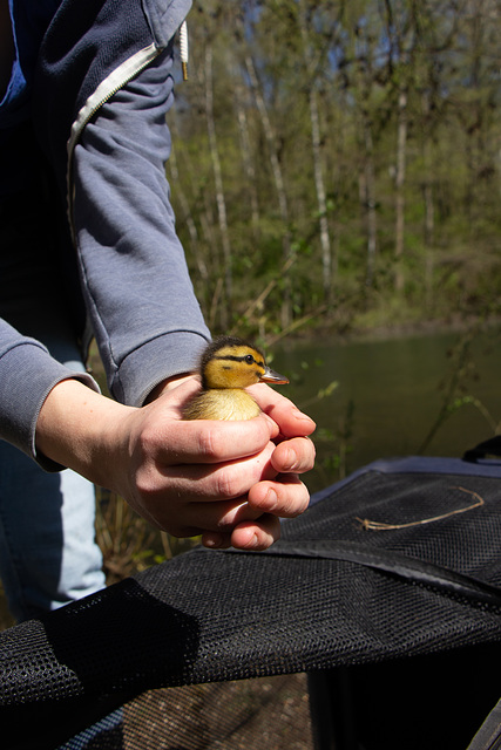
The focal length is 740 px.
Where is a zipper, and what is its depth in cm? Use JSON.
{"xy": [96, 104], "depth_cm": 69.3}
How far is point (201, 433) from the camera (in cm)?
45.3
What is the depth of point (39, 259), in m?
0.843
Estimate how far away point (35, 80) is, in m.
0.740
